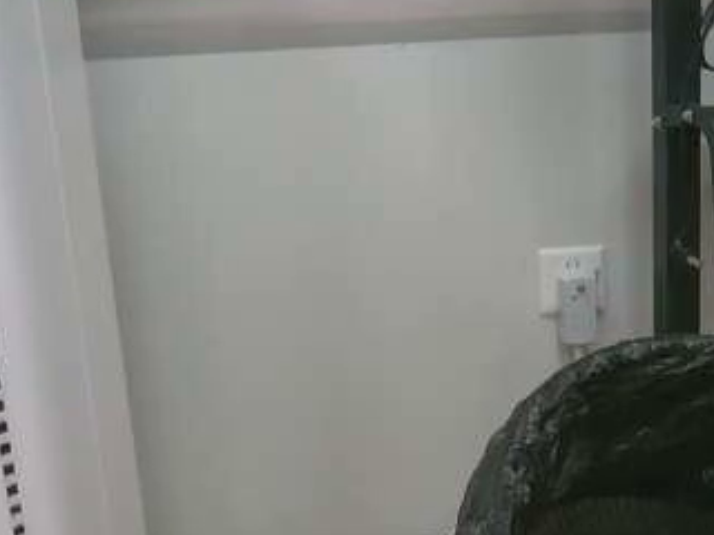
From the look of it, point (460,286) is 1090 mm from the camera.
Measured from the camera, point (480,239) is 1086 mm away.
The 3D distance between point (666,264) and point (27,168) comes to 664 mm.
A straight line from point (480,239) to point (126,355) would be 452 mm long.
